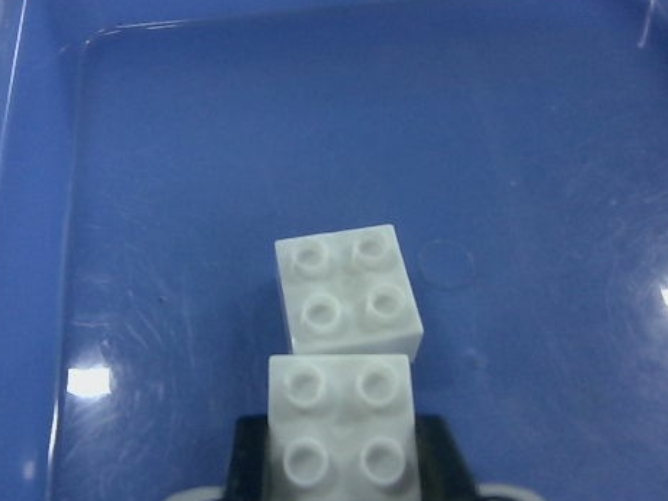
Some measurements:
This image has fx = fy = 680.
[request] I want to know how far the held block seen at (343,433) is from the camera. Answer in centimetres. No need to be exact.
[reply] 15
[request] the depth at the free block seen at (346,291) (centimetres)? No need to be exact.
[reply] 17
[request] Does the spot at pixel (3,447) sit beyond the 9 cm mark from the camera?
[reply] Yes.
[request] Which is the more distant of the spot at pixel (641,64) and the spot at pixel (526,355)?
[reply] spot at pixel (641,64)
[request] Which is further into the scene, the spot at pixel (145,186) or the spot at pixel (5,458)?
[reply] spot at pixel (145,186)
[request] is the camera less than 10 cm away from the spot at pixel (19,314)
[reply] No.
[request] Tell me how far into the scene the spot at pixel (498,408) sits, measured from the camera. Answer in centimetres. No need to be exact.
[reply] 18
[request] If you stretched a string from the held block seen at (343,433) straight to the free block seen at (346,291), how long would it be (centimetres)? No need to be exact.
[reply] 4
